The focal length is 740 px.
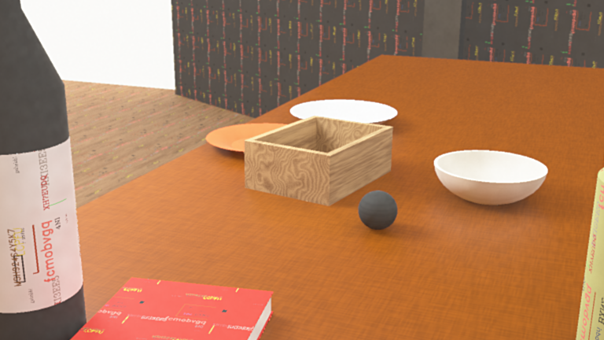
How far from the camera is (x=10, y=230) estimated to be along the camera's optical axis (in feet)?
1.577

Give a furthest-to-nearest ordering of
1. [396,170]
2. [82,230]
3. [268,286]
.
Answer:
[396,170], [82,230], [268,286]

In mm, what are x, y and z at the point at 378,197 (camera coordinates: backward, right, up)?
(-733, 76, -28)

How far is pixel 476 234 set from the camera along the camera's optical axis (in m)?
0.739

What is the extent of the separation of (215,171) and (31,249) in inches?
17.89

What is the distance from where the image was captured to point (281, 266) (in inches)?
26.18

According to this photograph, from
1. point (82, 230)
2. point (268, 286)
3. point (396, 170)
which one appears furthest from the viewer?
point (396, 170)

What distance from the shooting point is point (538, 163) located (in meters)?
0.848

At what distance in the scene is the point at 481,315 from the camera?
1.902ft

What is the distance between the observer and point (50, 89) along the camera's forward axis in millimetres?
477

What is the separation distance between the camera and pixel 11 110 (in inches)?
18.11

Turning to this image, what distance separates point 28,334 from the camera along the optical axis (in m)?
0.504

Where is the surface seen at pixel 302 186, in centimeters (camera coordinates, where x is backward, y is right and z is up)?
(-83.0, 0.1, -1.9)

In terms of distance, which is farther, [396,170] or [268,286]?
[396,170]

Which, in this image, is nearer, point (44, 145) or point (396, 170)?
point (44, 145)

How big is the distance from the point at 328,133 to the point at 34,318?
1.763 feet

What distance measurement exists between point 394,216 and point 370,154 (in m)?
0.161

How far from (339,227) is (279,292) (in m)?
0.159

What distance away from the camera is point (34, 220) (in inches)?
19.11

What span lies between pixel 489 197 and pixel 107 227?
1.323ft

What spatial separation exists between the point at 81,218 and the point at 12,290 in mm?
289

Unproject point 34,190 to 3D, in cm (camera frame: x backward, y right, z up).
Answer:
(-48.0, -17.3, -1.3)
